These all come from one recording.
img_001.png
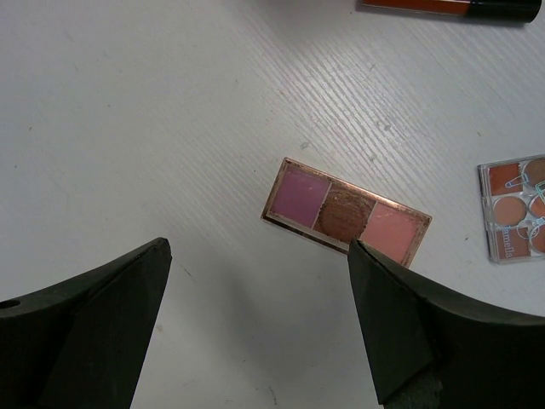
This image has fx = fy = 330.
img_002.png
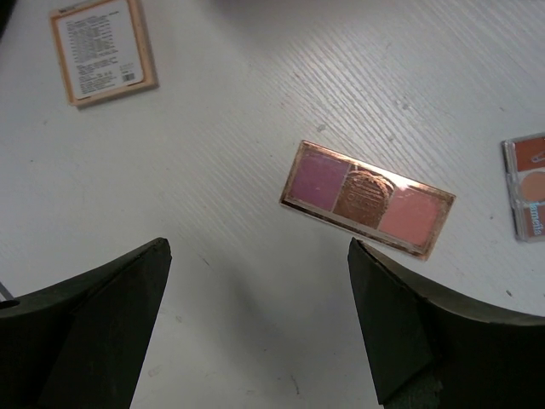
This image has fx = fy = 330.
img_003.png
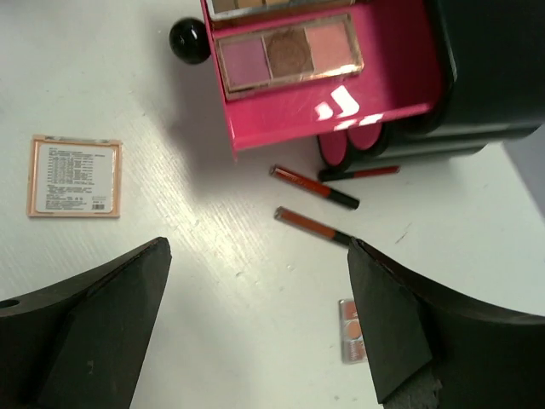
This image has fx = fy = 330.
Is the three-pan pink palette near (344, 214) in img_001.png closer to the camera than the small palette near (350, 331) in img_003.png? yes
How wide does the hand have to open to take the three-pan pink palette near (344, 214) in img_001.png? around 45 mm
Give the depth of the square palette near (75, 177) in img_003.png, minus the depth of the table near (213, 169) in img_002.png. 49 mm
